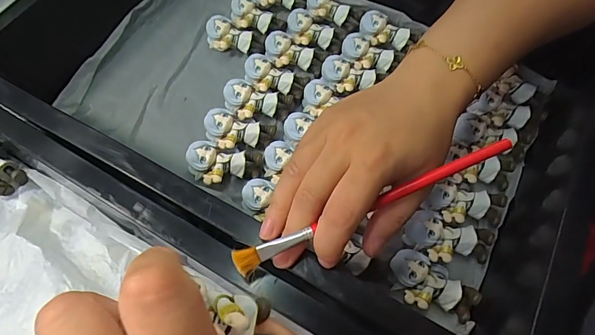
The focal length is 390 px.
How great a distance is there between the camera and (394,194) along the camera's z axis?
21.6cm

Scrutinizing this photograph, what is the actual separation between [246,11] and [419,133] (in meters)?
0.261

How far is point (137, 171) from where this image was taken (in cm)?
24.9

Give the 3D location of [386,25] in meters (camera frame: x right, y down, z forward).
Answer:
(0.089, -0.142, 0.392)

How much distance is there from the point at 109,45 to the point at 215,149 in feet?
0.557

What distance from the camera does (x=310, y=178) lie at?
0.211m

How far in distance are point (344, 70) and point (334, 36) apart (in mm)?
52

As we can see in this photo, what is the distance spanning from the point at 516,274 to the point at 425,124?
0.162 metres

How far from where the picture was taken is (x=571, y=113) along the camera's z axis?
0.340 metres

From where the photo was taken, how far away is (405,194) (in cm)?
21.7

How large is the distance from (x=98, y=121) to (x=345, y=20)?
10.31 inches

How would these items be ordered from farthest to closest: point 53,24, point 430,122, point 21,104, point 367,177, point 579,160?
1. point 53,24
2. point 579,160
3. point 21,104
4. point 430,122
5. point 367,177

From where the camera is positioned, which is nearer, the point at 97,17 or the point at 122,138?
the point at 122,138

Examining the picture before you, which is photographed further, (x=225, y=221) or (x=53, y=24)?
(x=53, y=24)

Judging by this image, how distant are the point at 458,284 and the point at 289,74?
0.732 ft

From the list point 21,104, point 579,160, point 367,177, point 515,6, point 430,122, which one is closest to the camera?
point 367,177

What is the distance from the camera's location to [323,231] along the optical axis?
0.198m

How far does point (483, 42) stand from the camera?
0.236m

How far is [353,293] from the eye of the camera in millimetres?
219

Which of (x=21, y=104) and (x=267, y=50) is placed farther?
(x=267, y=50)

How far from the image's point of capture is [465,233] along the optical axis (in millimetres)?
301

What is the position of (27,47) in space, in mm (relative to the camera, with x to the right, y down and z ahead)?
(-297, -132, 422)

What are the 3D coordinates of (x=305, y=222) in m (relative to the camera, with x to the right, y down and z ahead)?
(0.004, 0.030, 0.211)
